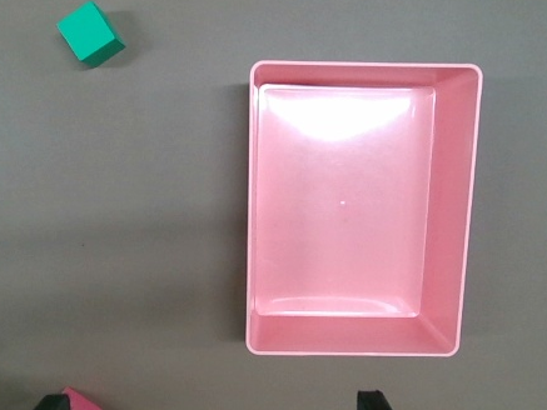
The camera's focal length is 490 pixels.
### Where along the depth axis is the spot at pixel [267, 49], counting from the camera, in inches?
Its depth is about 23 inches.

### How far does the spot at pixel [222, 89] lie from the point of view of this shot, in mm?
The spot at pixel [222, 89] sits about 601 millimeters away.

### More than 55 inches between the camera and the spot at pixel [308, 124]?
No

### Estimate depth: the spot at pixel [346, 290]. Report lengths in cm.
Estimated at 64 centimeters.

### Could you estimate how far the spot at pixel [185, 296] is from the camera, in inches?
I'd estimate 25 inches.

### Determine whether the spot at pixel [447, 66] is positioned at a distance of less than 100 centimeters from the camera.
Yes

